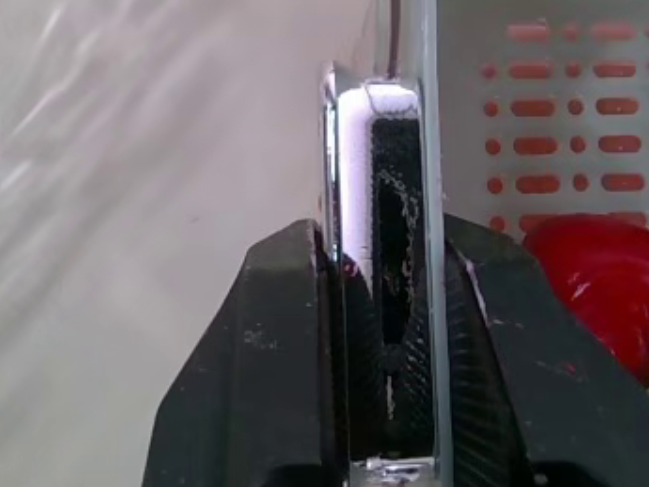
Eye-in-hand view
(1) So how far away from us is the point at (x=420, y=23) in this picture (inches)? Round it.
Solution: 3
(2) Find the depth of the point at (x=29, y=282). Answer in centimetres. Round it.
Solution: 16
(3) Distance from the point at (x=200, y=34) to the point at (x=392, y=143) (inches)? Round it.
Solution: 4
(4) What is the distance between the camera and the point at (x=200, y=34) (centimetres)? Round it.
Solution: 16
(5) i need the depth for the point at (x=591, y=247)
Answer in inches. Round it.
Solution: 5
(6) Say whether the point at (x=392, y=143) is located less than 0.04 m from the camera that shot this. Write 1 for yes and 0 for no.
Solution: 0
